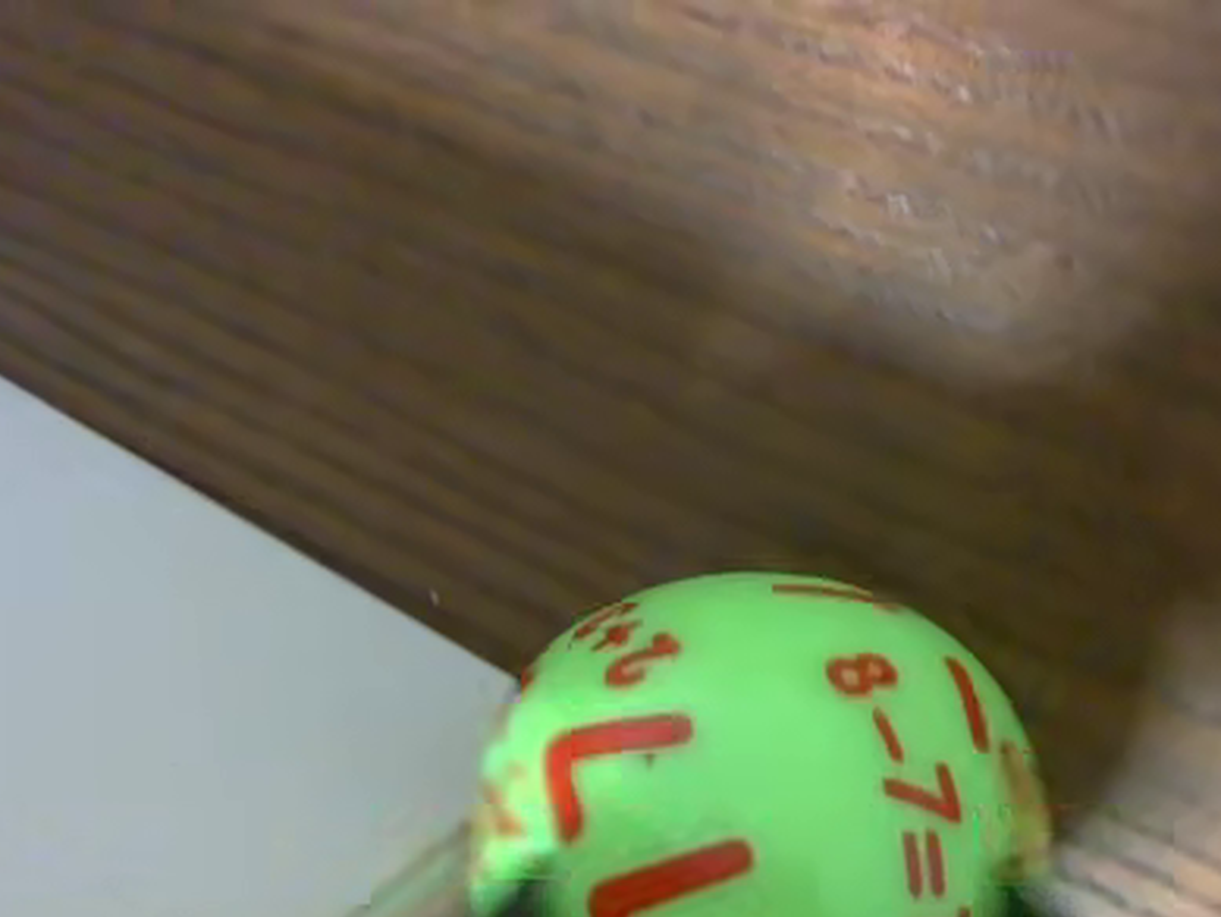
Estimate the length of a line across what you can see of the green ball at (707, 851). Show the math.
True size ≈ 5.2 cm
Opposite edges: (475, 851), (1043, 851)
Apparent size = 1043 - 475 = 568 px
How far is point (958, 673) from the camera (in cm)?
9.9
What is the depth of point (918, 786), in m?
0.086
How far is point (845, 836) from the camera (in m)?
0.081
